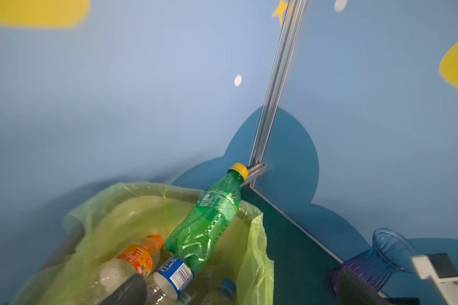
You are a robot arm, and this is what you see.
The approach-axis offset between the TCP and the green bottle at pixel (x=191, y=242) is 115 millimeters.
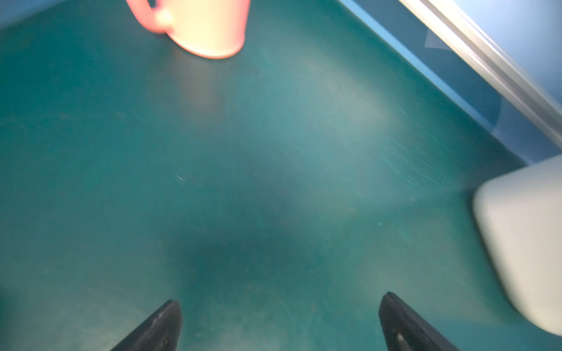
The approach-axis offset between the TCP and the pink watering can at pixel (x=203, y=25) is 172 millimeters.
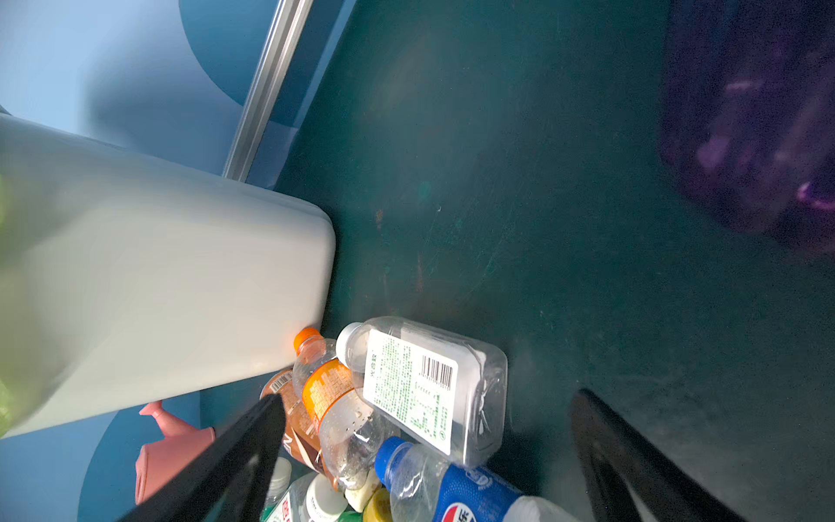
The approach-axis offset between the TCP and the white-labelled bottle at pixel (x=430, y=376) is 74 millimeters.
